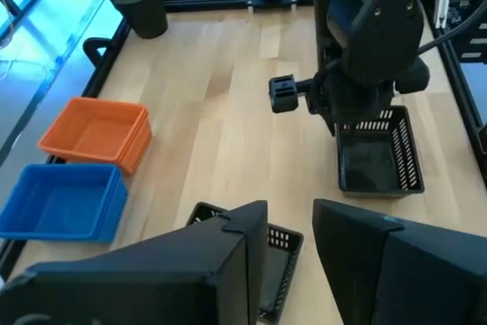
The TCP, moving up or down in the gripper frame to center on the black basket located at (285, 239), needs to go 0.174m down.
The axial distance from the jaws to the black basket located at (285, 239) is 0.243m.
